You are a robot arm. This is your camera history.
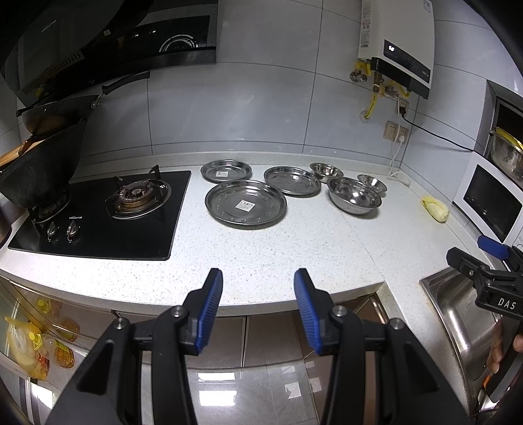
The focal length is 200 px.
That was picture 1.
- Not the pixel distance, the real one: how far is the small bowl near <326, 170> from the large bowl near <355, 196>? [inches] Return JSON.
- {"answer_in": 6.6}
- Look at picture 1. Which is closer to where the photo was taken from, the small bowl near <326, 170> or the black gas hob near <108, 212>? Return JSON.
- {"answer": "black gas hob"}
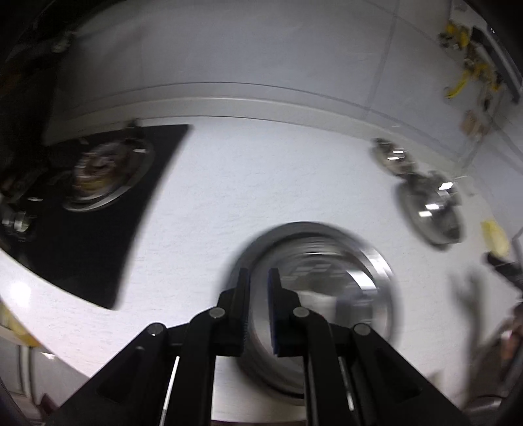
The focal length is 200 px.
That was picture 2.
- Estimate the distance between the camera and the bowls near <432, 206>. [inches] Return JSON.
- {"answer_in": 11.9}
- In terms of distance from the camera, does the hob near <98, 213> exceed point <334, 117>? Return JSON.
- {"answer": false}
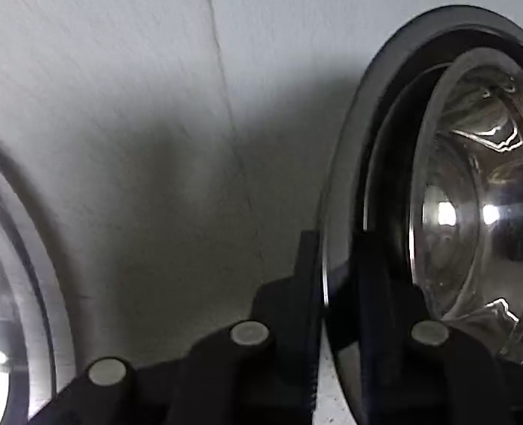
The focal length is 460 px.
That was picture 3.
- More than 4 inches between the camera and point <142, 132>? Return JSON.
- {"answer": true}
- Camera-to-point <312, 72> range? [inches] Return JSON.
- {"answer_in": 11.2}
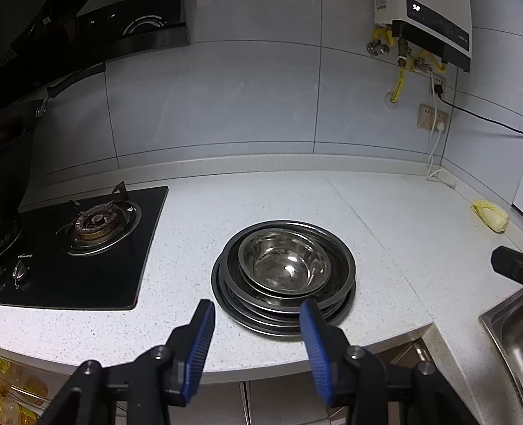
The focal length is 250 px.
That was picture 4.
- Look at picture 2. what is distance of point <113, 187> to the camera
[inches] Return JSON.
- {"answer_in": 9.8}
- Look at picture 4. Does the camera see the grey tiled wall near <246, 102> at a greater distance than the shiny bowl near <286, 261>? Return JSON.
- {"answer": true}
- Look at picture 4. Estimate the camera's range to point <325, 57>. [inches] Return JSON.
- {"answer_in": 22.0}
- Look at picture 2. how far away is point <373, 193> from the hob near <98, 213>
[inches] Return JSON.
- {"answer_in": 18.2}
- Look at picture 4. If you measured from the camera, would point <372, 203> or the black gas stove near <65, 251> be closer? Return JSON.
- {"answer": "black gas stove near <65, 251>"}
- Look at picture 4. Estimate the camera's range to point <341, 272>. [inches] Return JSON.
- {"answer_in": 11.9}
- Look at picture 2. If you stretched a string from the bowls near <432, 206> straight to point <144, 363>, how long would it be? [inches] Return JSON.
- {"answer_in": 18.8}
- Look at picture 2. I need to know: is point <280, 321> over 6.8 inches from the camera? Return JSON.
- {"answer": false}
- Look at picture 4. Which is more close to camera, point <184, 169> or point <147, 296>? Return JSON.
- {"answer": "point <147, 296>"}
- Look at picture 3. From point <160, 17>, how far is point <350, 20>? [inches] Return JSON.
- {"answer_in": 5.9}
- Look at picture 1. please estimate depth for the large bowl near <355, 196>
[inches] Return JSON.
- {"answer_in": 22.7}
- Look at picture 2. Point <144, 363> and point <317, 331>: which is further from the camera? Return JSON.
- {"answer": "point <317, 331>"}
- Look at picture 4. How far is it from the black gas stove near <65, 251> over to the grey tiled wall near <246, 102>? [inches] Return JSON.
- {"answer_in": 21.7}
